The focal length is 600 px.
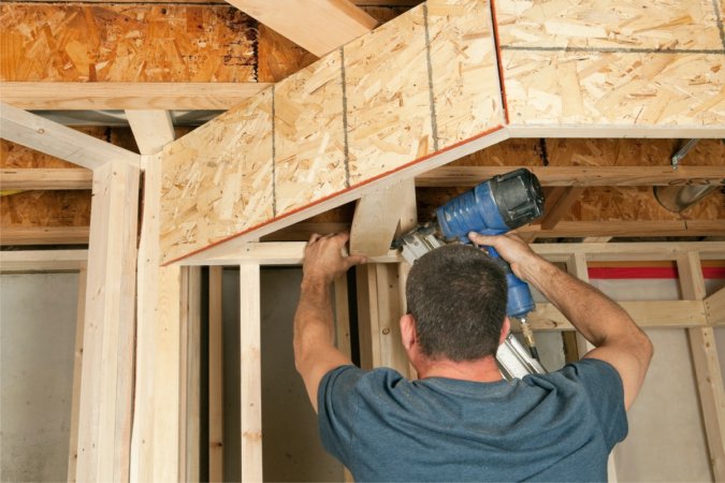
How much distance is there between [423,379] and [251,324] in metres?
0.87

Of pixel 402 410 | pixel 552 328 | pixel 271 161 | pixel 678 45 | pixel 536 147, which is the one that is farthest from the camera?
pixel 552 328

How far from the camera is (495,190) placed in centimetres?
148

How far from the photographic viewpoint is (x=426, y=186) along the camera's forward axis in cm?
235

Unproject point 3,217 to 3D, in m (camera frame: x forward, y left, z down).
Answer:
(2.54, 1.52, -0.10)

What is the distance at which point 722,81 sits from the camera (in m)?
1.18

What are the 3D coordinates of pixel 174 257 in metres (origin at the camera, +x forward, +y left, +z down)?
(1.72, 0.54, 0.04)

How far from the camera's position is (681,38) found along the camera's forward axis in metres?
1.21

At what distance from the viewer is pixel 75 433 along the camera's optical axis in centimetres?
286

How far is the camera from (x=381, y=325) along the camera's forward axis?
7.19 feet

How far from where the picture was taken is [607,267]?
3584 millimetres

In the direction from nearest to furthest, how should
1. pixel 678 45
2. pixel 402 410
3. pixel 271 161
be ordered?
pixel 402 410 < pixel 678 45 < pixel 271 161

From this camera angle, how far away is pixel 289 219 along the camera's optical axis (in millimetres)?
1441

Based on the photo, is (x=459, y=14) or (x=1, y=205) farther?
(x=1, y=205)

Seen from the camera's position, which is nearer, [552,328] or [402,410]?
[402,410]

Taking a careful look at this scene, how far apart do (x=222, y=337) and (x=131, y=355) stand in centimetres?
186

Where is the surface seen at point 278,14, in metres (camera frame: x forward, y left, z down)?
(1.30, 0.18, -0.49)

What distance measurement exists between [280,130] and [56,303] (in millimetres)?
2630

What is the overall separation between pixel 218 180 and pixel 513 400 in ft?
3.19

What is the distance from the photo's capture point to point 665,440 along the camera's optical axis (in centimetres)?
341

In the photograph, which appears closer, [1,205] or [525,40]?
[525,40]

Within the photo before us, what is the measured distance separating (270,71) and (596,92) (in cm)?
81

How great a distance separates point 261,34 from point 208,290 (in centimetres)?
198
